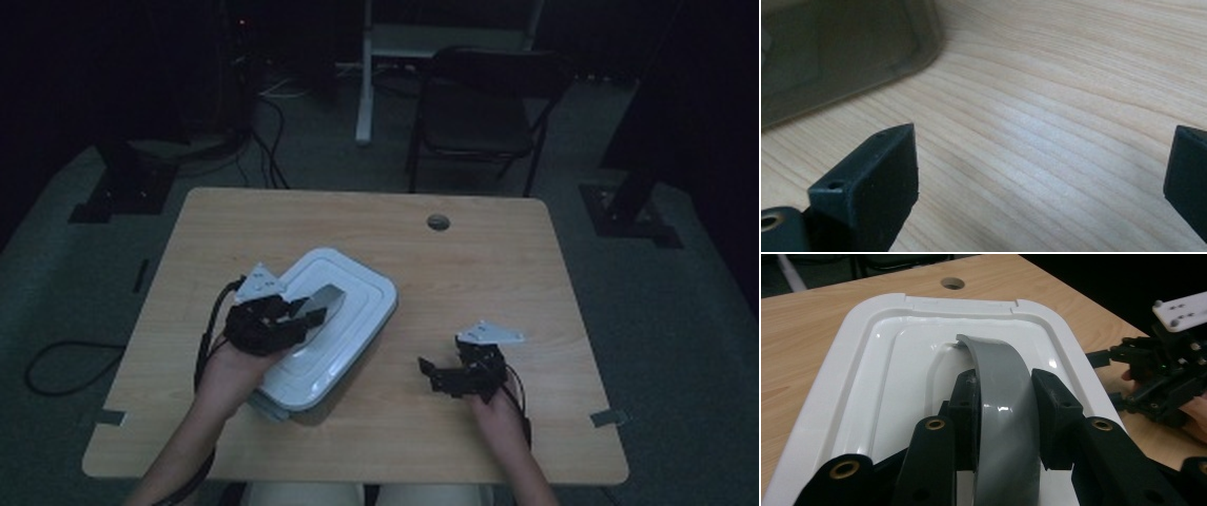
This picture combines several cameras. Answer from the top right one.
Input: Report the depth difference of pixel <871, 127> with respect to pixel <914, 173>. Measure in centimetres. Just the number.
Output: 7.2
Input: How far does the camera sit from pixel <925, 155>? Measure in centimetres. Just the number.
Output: 14.8
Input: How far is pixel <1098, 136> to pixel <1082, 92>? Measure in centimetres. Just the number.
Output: 2.6
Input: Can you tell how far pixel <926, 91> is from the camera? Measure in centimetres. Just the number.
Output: 17.2
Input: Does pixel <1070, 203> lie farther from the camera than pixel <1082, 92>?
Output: No.
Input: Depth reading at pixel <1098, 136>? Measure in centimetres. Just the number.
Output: 13.6
